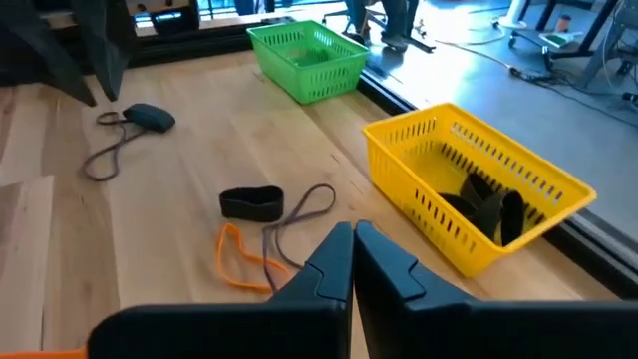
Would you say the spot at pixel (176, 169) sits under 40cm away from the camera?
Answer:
yes
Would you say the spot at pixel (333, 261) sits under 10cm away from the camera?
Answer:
yes
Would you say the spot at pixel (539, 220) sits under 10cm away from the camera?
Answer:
no
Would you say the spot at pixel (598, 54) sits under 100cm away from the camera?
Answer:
no
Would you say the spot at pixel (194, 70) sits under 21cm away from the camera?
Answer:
no
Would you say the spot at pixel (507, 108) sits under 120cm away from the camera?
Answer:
no
